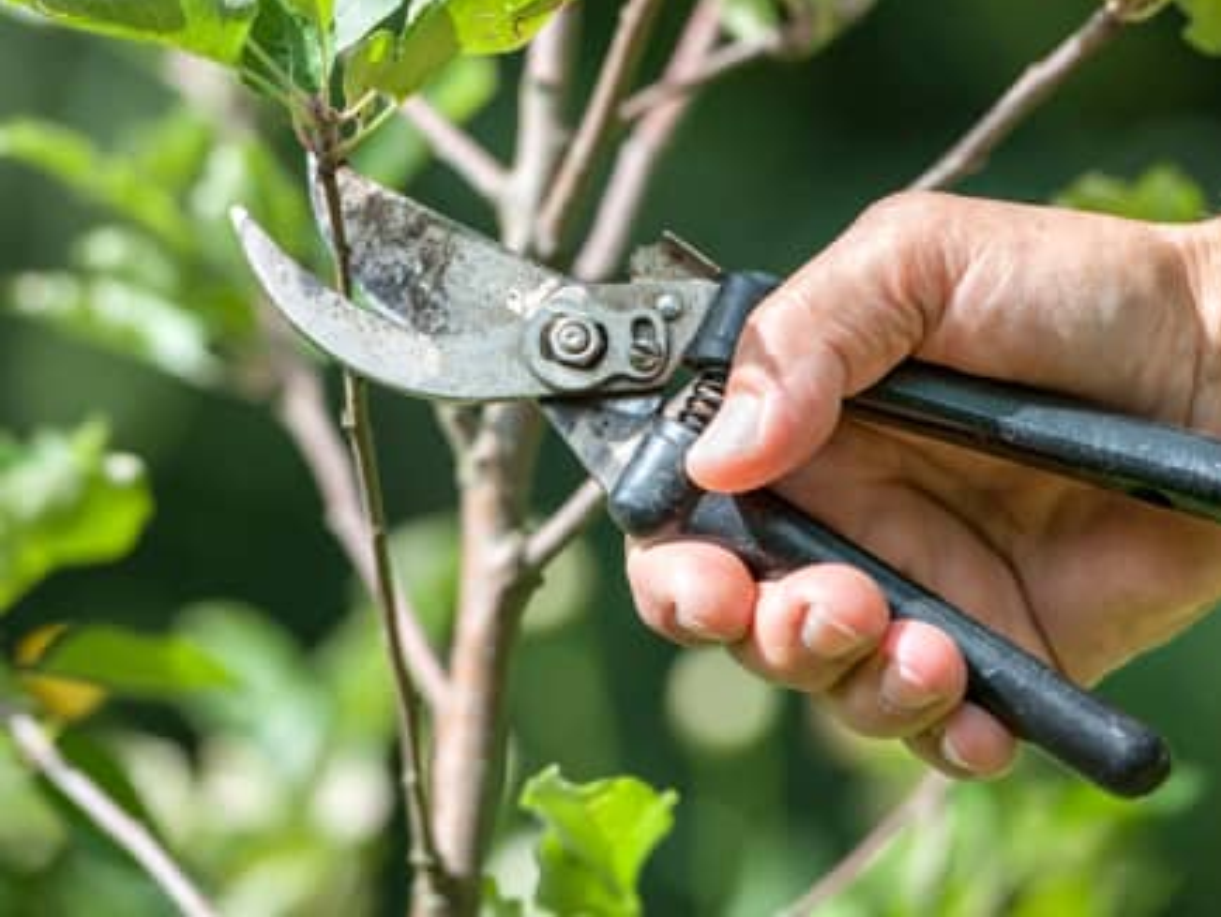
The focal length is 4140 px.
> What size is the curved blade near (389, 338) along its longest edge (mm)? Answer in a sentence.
My estimate is 65 mm.
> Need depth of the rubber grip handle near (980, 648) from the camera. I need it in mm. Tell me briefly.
Estimated at 766 mm.
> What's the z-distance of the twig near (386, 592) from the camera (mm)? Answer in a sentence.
The camera is 768 mm from the twig near (386, 592).
